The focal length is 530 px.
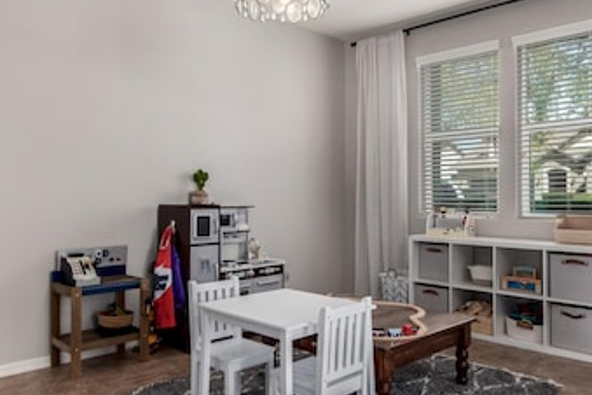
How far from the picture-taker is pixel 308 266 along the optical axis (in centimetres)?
540

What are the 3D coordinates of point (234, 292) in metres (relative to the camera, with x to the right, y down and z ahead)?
(-0.36, 0.55, 3.08)

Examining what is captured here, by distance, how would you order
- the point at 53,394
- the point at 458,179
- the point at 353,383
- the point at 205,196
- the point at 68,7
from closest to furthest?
the point at 353,383 < the point at 53,394 < the point at 68,7 < the point at 205,196 < the point at 458,179

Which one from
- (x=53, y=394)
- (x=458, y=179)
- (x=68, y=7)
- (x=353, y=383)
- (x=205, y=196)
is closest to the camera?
(x=353, y=383)

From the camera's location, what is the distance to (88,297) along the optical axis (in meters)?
3.74

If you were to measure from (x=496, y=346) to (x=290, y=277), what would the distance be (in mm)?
1904

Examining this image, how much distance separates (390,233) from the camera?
5.30 m

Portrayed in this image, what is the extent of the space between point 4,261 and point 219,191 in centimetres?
183

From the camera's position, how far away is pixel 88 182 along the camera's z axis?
12.3 ft

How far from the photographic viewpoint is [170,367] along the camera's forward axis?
11.9 feet

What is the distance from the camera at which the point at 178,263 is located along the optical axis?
397 cm

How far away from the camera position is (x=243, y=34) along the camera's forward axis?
4819mm

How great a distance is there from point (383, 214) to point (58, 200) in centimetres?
306

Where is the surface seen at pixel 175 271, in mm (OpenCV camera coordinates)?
(-920, 560, 3950)

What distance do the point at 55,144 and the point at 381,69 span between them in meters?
3.27

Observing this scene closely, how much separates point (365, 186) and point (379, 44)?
1446 millimetres

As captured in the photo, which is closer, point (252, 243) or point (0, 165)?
point (0, 165)

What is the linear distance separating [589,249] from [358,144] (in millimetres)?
2378

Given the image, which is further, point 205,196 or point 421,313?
point 205,196

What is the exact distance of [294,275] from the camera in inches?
207

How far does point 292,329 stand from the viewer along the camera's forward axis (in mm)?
2234

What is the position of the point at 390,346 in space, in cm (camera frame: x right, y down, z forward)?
(47, 75, 274)
